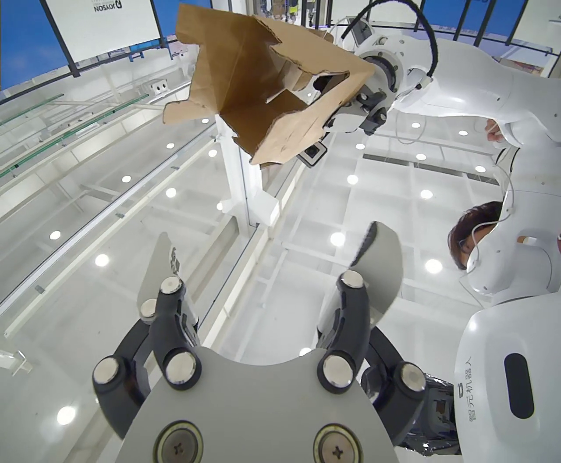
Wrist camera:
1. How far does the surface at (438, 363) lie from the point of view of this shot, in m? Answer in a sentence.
The surface at (438, 363) lies at roughly 2.698 meters from the camera.
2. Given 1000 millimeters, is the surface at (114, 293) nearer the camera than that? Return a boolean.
false
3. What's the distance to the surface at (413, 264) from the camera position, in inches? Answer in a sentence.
The range from the camera to the surface at (413, 264) is 138.0 inches.
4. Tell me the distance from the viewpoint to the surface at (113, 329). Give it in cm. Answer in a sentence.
The range from the camera to the surface at (113, 329) is 318.7 centimeters.
